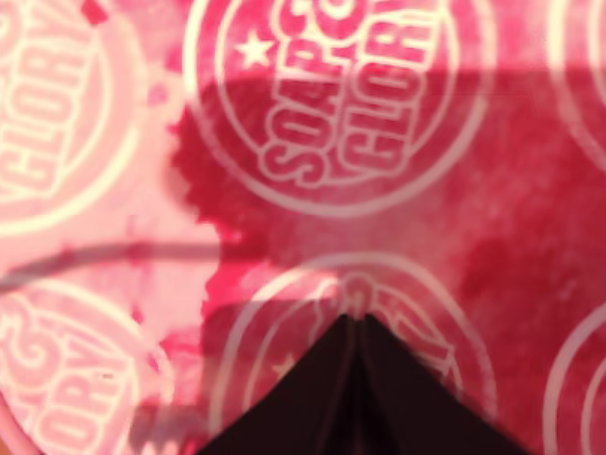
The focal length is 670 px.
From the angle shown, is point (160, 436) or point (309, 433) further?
point (160, 436)

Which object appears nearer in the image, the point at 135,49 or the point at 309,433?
the point at 309,433

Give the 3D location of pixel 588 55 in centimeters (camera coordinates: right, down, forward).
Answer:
(4.6, -2.8, 10.6)

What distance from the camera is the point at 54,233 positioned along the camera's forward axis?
13.6 cm

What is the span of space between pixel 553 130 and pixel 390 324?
1.74 inches

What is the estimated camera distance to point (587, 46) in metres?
0.105

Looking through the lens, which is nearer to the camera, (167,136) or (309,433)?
(309,433)

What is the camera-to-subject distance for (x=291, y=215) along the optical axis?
0.124 meters

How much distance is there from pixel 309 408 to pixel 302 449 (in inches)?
0.40

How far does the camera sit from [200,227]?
0.129m

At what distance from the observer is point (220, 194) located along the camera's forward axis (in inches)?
5.00

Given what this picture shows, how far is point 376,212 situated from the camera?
12.0 centimetres

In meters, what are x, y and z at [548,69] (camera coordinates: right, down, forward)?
(0.040, -0.026, 0.108)

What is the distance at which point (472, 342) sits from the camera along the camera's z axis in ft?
0.387

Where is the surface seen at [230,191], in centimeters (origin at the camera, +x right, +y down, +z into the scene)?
(-1.3, -0.7, 12.7)

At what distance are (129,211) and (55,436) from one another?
47 mm

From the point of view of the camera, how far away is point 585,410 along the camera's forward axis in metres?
0.113

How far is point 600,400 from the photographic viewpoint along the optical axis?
0.112 m

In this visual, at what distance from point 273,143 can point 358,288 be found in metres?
0.031

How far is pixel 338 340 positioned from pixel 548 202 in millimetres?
43
